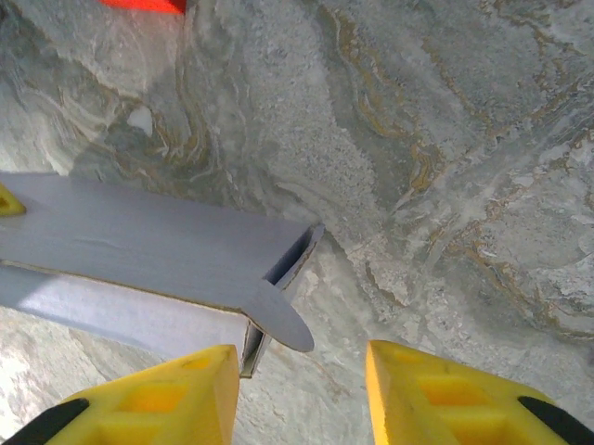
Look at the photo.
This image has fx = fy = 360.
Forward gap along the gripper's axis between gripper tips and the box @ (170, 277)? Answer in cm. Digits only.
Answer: 3.2
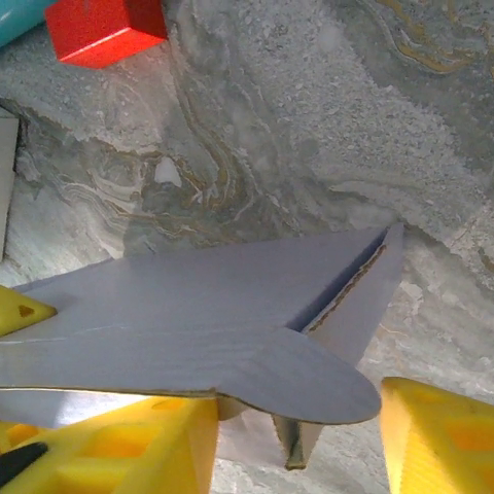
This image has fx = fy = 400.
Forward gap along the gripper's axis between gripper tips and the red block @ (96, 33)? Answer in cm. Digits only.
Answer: 17.8
